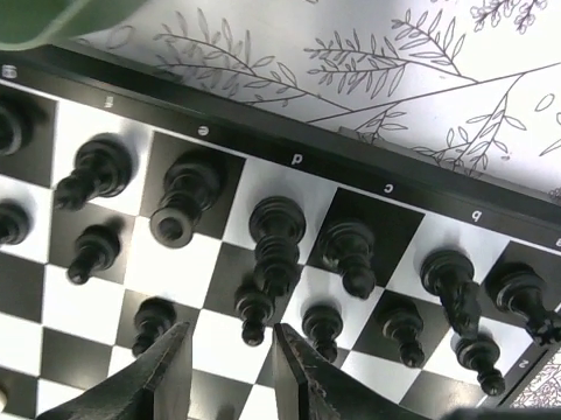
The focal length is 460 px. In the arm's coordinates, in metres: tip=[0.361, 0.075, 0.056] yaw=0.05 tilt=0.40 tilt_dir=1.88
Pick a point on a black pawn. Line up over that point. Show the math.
Black pawn: pixel (252, 310)
Spot straight below the gripper: (237, 297)
Gap right in the picture ≈ 0.006 m
Gap up in the picture ≈ -0.003 m
Picture right, in the arm's axes = (cos(yaw), sin(yaw)) = (cos(0.05), sin(0.05)) = (0.999, 0.050)
Picture up, in the arm's axes = (-sin(yaw), cos(yaw)) = (-0.050, 0.999)
Move = gap right × picture right + gap up × picture up = 0.006 × (0.999, 0.050) + (-0.003) × (-0.050, 0.999) = (0.006, -0.003) m
Target = tip + move = (0.361, 0.075) + (0.006, -0.003) = (0.367, 0.072) m
Distance to move = √(0.006² + (-0.003)²) = 0.007 m
Lined up before moving (within 0.02 m)? 0.007 < 0.02, so yes
